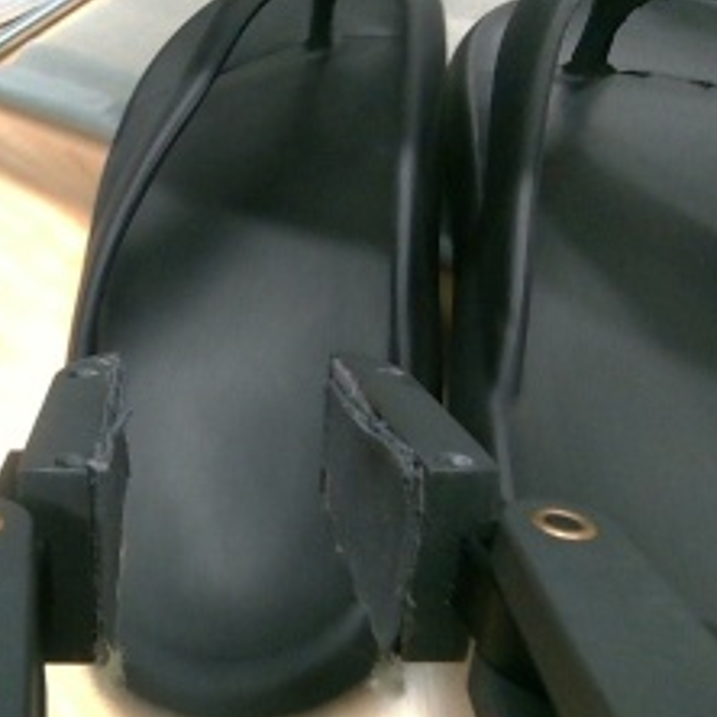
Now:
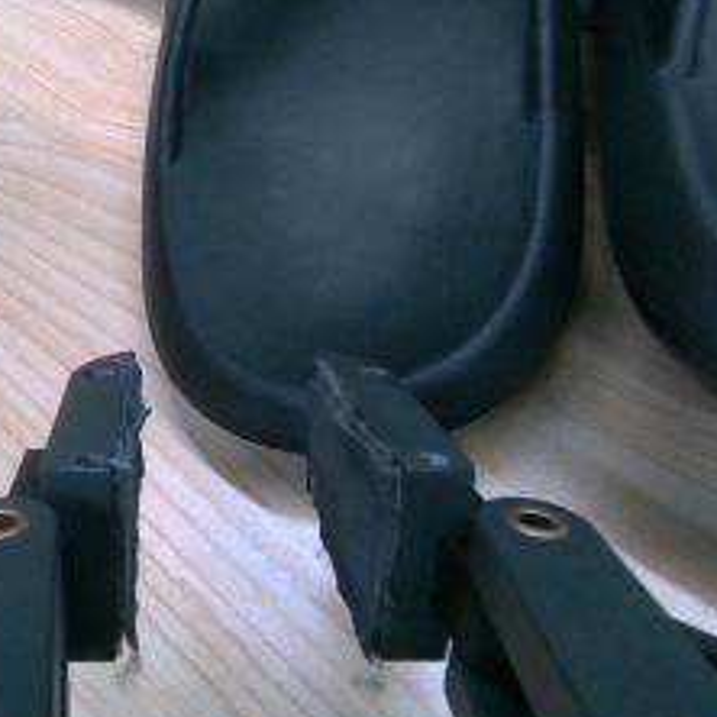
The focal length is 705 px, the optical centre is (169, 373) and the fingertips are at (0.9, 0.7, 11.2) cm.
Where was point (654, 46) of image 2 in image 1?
[487, 371]
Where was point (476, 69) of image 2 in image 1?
[349, 325]
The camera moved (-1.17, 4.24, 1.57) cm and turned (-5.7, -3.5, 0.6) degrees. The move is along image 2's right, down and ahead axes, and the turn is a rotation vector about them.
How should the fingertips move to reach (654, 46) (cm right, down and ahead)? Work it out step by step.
In image 1: (487, 371)
Lens distortion: small
Corrected for the turn = (487, 371) rotated by (5.7, 3.5, -0.6) degrees = (542, 296)
Shift in y = 296 − 46 = 250 px
Pixels from centre = 296 − 373 = -77 px
Depth = (focal length × move down − pixels from centre × move ahead) ÷ shift = (705 × 4.24 − (-77) × 1.57) ÷ 250 = (2989.2 − (-120.89)) ÷ 250 = 3110.09 ÷ 250 = 12.4 cm
Right of the camera = (x − centre x) × depth ÷ focal length = (654 − 169) × 12.4 ÷ 705 = 8.5 cm
Down from the camera = (y − centre y) × depth ÷ focal length = (46 − 373) × 12.4 ÷ 705 = -5.8 cm
Offset = (right, down, depth) − fingertips = (8.5, -5.8, 12.4) − (0.9, 0.7, 11.2) = (7.6, -6.5, 1.2) cm
Between the fingers? no
